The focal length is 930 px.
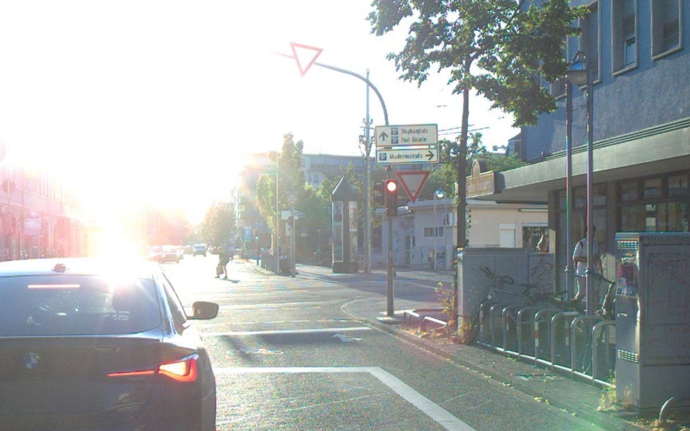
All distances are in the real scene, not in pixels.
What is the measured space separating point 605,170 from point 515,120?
1.93m

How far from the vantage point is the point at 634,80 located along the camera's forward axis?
19.5m

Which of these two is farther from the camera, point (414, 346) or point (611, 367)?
point (414, 346)

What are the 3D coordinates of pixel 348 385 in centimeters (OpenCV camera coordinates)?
(4, 187, 1067)

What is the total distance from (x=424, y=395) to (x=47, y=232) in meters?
57.9

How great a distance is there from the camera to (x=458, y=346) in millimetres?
14393

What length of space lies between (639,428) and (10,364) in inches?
216

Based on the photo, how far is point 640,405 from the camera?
8.82m

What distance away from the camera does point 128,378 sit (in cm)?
467

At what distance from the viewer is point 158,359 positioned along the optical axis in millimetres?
4692

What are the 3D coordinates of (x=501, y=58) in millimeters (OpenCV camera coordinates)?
(2843, -2706, 16960)

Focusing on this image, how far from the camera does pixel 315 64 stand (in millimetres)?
21825

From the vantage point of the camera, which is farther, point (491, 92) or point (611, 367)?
point (491, 92)

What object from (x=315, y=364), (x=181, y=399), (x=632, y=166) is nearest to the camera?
(x=181, y=399)

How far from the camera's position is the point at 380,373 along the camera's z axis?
39.0 feet

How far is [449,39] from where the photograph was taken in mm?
15699

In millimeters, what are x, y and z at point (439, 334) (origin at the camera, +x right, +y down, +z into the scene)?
(1675, 2012, 16413)

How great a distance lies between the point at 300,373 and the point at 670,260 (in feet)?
16.3

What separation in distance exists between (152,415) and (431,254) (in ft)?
163

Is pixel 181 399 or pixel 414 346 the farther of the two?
pixel 414 346

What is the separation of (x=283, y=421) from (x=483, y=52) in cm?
976

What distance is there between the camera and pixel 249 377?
11.4m

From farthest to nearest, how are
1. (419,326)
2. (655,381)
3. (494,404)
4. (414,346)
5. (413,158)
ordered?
(413,158), (419,326), (414,346), (494,404), (655,381)
